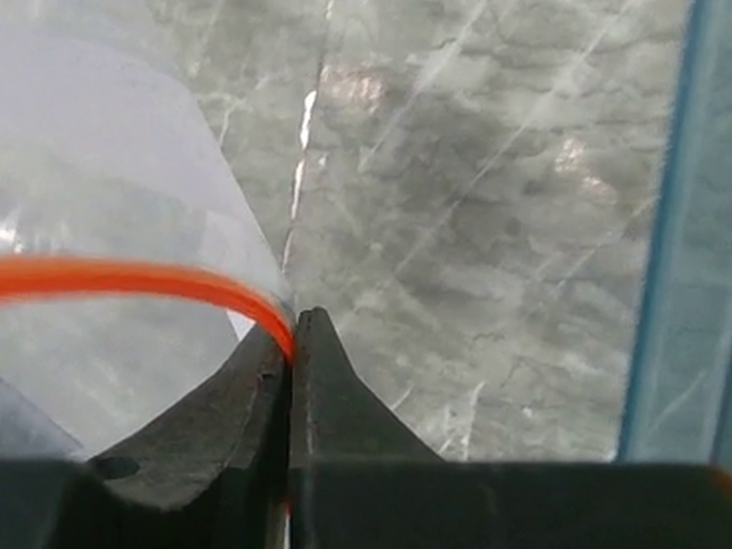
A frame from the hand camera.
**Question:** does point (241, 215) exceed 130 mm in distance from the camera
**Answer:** yes

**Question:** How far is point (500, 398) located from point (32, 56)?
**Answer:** about 222 mm

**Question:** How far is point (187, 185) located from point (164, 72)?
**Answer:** about 40 mm

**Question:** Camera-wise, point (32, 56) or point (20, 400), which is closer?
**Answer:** point (32, 56)

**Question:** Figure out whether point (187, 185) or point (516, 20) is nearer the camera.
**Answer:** point (516, 20)

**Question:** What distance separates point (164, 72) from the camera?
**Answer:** about 265 mm

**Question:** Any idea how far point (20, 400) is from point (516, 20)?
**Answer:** about 324 mm

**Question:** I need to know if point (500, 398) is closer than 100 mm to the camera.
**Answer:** no

